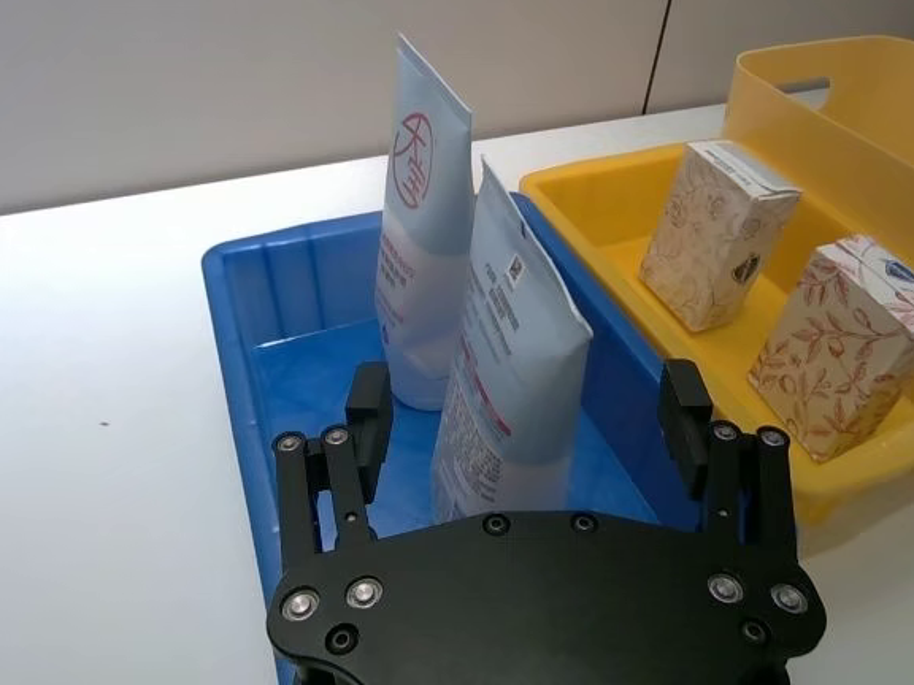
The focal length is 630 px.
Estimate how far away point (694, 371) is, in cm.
17.2
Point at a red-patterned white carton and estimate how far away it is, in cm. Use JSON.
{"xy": [862, 324], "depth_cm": 27.9}
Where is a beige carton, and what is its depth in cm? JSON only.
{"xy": [729, 208], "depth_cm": 33.8}
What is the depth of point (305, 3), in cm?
41.1
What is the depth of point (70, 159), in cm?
40.2
